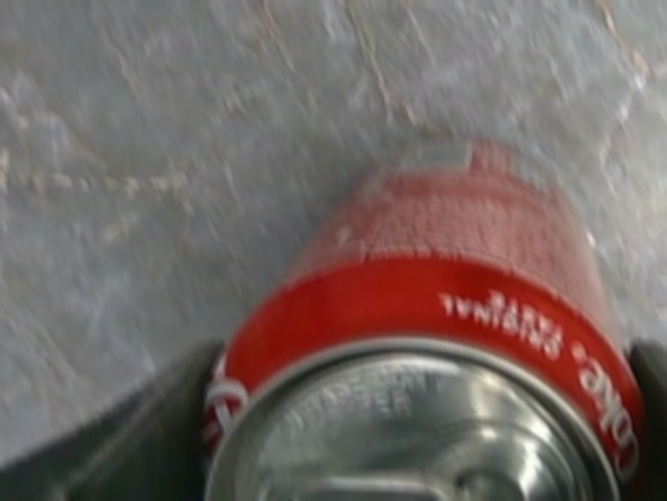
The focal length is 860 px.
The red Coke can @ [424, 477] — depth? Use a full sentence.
In camera coordinates, the red Coke can @ [424, 477] has a depth of 104 millimeters.
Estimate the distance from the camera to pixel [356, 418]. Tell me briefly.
Pixel [356, 418] sits 106 millimeters from the camera.
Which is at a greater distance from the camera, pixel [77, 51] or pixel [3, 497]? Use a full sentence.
In terms of distance to the camera, between pixel [77, 51] and pixel [3, 497] the larger belongs to pixel [77, 51].
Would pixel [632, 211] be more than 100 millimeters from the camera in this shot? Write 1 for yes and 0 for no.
1
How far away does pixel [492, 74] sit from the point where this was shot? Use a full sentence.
By my estimate, pixel [492, 74] is 201 millimeters from the camera.
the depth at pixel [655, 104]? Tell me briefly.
Pixel [655, 104] sits 196 millimeters from the camera.
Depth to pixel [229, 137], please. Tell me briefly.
Pixel [229, 137] lies at roughly 218 millimeters from the camera.
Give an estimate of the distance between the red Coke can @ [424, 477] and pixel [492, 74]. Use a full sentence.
The red Coke can @ [424, 477] and pixel [492, 74] sit about 122 millimeters from each other.
